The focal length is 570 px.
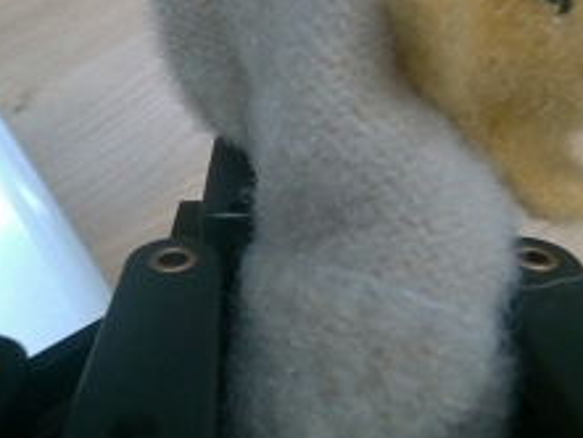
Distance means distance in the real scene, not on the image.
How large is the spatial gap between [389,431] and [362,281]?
0.055 feet

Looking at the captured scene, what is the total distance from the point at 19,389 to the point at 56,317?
195 mm

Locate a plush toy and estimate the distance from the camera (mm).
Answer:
[381, 130], 66 mm

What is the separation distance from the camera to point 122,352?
6.3 centimetres

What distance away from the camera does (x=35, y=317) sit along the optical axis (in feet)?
0.785

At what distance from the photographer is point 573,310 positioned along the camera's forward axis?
0.234ft

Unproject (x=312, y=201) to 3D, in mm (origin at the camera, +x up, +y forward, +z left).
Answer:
(2, 70, -3)

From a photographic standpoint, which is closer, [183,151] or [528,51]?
[528,51]

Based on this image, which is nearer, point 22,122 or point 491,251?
point 491,251

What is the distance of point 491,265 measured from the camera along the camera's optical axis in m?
0.069

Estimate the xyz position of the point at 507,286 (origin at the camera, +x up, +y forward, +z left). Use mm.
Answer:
(-8, 72, -27)

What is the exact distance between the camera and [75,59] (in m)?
0.269

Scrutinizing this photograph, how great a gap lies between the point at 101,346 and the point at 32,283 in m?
0.200

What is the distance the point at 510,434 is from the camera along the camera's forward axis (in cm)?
6.9

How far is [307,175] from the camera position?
69 millimetres

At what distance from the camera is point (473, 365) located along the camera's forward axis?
66 millimetres

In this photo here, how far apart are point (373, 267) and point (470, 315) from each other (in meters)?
0.012
